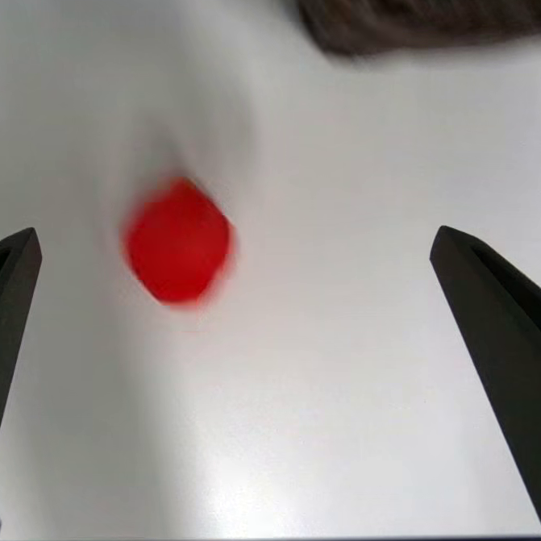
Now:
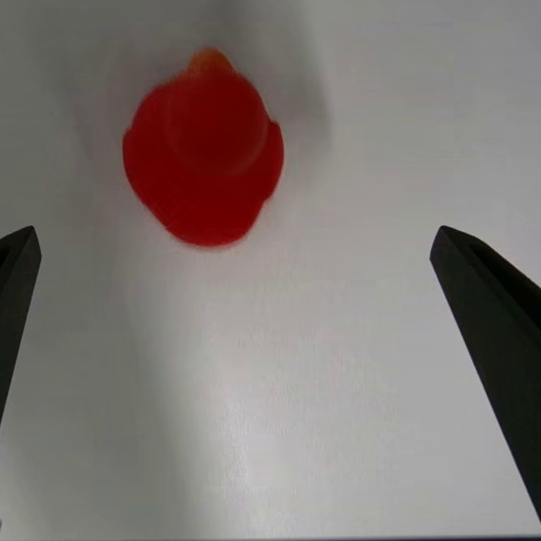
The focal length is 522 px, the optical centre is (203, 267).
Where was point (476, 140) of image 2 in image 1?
[384, 232]
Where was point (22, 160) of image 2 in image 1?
[52, 249]
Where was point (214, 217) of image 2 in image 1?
[182, 283]
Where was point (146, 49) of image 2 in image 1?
[140, 174]
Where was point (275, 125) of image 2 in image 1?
[225, 222]
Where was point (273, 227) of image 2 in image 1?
[233, 297]
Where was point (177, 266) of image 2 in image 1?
[161, 325]
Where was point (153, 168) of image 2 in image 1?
[140, 251]
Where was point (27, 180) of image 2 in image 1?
[55, 262]
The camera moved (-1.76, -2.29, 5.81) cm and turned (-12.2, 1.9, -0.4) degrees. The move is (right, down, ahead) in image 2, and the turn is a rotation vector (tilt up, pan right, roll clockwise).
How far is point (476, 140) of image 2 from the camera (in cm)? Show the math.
Same point in image 1: (384, 232)
Lens distortion: small
Corrected for the turn = (384, 232) rotated by (12.2, -1.9, 0.4) degrees = (372, 119)
Shift in x = 372 - 476 = -104 px
Pixels from centre = 372 - 203 = 169 px
Depth = (focal length * move right - pixels from centre * move ahead) / shift = (522 * (-1.76) - 169 * 5.81) / (-104) = (-918.72 - 981.89) / (-104) = -1900.61 / (-104) = 18.3 cm
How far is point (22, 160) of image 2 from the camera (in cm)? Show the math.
Same point in image 1: (52, 249)
Lens distortion: small
Corrected for the turn = (52, 249) rotated by (12.2, -1.9, 0.4) degrees = (28, 133)
Shift in y = 133 - 160 = -27 px
Pixels from centre = 133 - 267 = -134 px
Depth = (focal length * move down - pixels from centre * move ahead) / shift = (522 * (-2.29) - (-134) * 5.81) / (-27) = (-1195.38 - (-778.54)) / (-27) = -416.84 / (-27) = 15.4 cm
